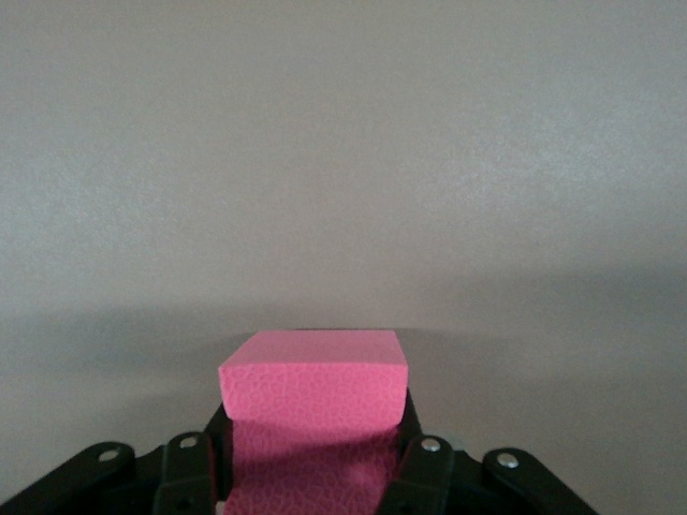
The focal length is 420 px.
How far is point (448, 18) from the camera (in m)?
0.190
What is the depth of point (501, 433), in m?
0.195
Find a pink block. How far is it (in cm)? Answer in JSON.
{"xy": [313, 399], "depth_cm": 12.9}
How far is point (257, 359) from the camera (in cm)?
13.5
